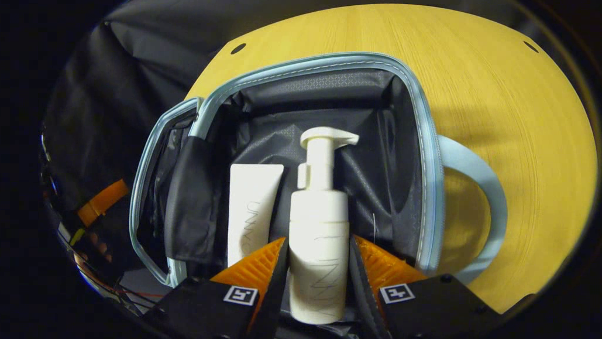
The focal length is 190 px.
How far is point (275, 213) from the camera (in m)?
0.184
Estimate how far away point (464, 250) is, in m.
0.119
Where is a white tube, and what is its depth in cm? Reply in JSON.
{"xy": [255, 178], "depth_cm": 18.0}
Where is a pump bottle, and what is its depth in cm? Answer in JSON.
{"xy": [320, 228], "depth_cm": 11.8}
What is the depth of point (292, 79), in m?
0.179
